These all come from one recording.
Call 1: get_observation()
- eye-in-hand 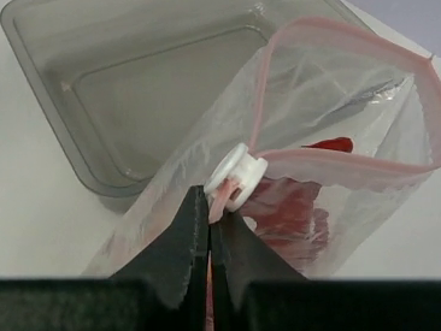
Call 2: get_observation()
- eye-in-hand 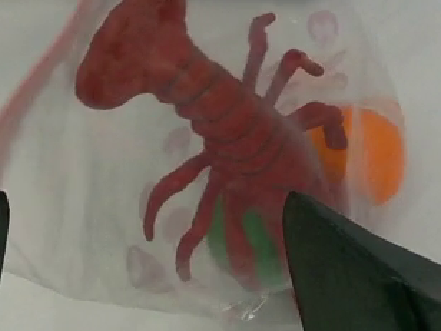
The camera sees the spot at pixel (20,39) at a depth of forty-eight centimetres.
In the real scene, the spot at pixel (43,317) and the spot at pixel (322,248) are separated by thirty-three centimetres, point to point.
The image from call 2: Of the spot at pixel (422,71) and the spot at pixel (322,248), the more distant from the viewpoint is the spot at pixel (422,71).
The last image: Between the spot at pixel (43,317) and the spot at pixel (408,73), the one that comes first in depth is the spot at pixel (43,317).
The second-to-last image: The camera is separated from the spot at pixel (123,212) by fifty centimetres.
